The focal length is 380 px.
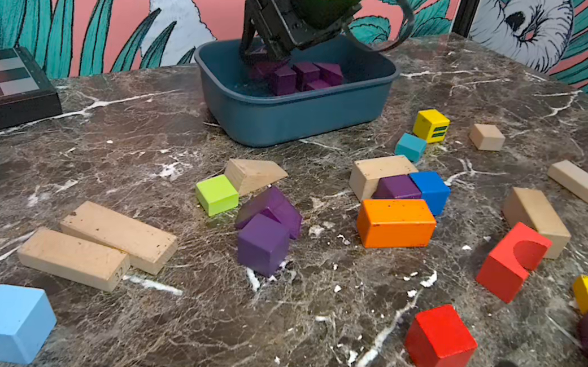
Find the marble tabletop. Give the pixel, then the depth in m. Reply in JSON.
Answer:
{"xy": [179, 336], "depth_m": 0.255}

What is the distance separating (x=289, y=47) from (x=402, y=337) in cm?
26.0

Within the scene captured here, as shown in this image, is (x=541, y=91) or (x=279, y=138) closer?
(x=279, y=138)

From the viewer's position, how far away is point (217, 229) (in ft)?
1.087

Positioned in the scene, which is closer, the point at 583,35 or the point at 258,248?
the point at 258,248

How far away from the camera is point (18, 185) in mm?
348

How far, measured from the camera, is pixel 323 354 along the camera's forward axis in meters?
0.255

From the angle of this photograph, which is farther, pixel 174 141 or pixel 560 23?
pixel 560 23

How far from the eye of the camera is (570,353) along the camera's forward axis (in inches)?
10.68

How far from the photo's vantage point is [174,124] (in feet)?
1.465

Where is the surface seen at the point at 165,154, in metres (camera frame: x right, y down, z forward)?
(-0.135, -0.029, 0.402)

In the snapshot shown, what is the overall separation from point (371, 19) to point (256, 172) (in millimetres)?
520

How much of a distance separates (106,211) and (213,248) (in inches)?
3.53

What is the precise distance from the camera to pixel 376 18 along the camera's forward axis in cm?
75.5

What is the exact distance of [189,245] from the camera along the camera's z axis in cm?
31.4

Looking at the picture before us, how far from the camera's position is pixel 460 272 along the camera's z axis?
318 mm

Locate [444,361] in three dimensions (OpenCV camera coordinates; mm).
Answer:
(91, 101, 233)

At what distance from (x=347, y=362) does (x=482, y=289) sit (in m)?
0.133
